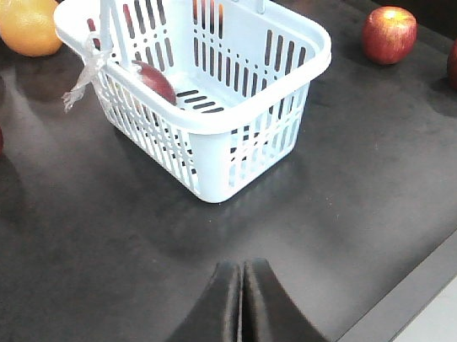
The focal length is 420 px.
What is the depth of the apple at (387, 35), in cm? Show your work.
Physical span ≈ 7.5 cm
Edge pixels: (362, 35), (416, 35)
Apparent span = 416 − 362 = 54 px
Depth = focal length × physical span / apparent span = 420 × 7.5 / 54 = 58.3 cm
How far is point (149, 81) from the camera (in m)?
0.50
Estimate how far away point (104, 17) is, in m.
0.35
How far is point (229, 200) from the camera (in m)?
0.47
